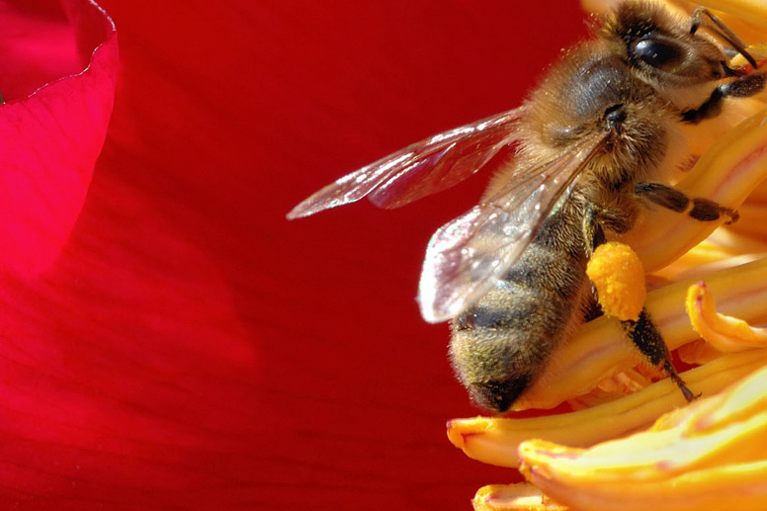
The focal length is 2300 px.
The yellow pollen clump seen at 618,280 is how far from the camera? Answer in millimeters. Leave out the unit.
=> 68
The honeybee seen at 557,190 is how far from the camera? Answer in millimeters. Leave out the unit.
=> 67
The yellow stamen seen at 648,398 is how far from the camera? Answer in millimeters. Leave out the unit.
=> 69
